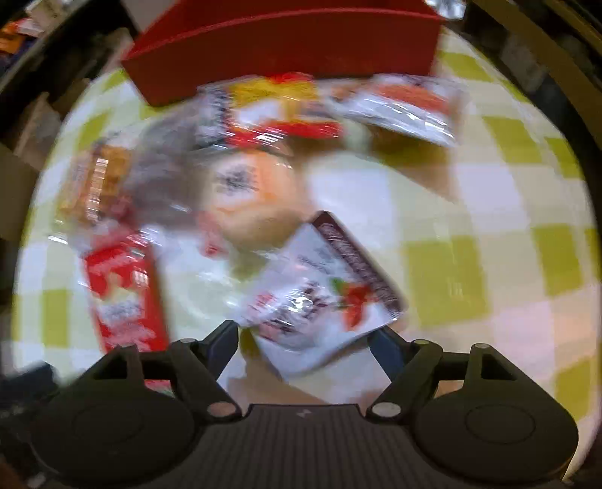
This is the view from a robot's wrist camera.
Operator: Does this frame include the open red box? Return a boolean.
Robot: true
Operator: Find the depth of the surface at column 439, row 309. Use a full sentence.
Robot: The camera is separated from the surface at column 439, row 309 by 0.161m.
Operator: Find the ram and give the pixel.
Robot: I can't find the ram in this picture.
